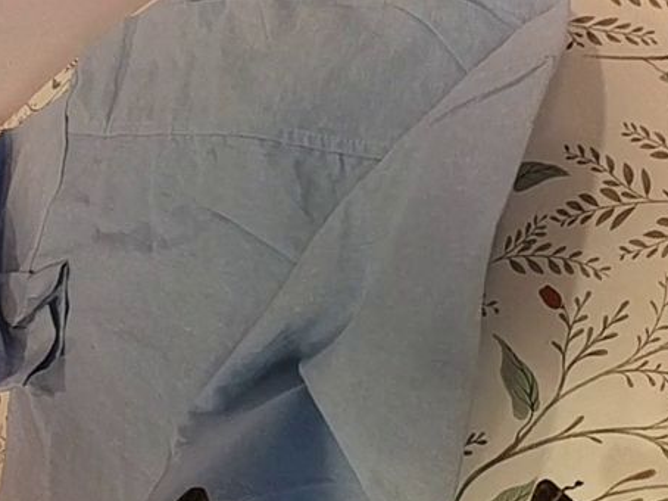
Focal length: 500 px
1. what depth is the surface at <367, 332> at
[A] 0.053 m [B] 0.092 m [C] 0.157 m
C
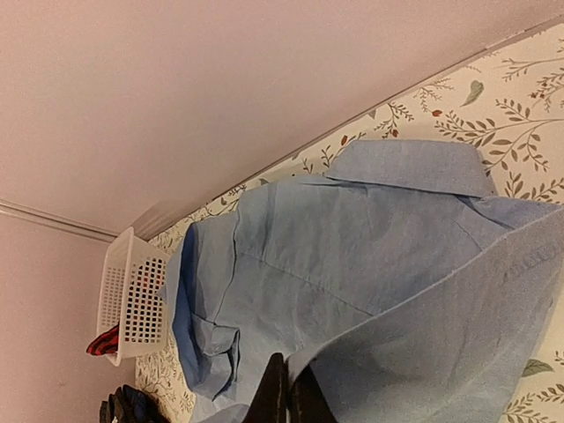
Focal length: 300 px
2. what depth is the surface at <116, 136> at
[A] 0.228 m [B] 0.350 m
B
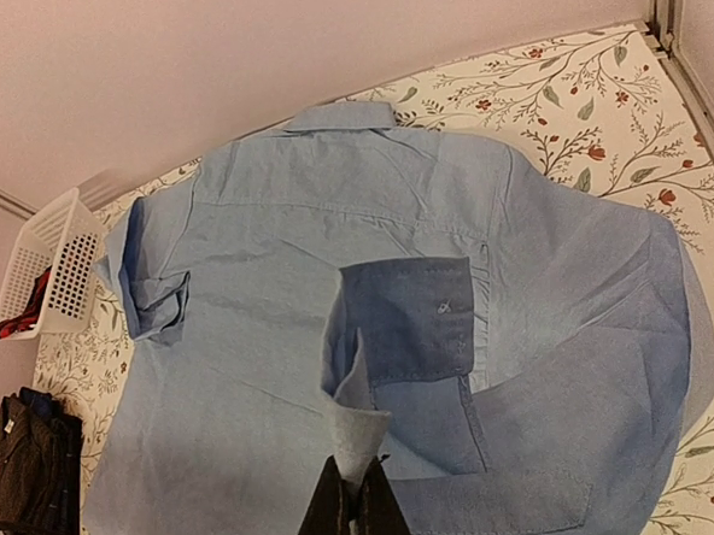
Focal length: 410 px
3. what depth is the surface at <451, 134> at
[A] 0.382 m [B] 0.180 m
A
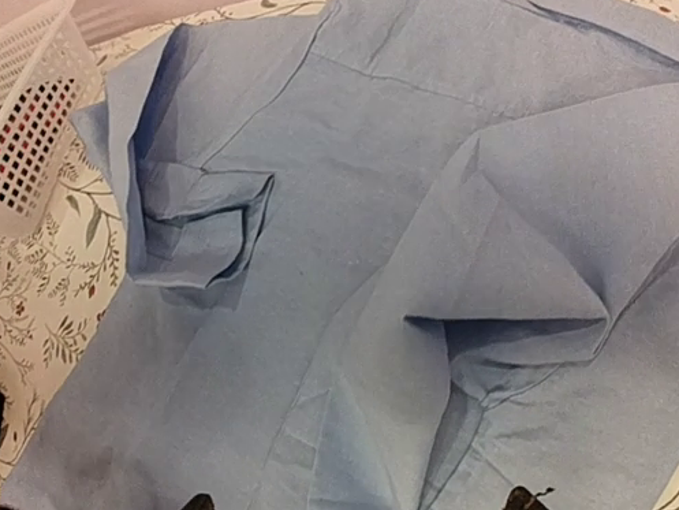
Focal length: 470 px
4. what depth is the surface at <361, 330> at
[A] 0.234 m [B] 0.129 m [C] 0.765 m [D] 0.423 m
A
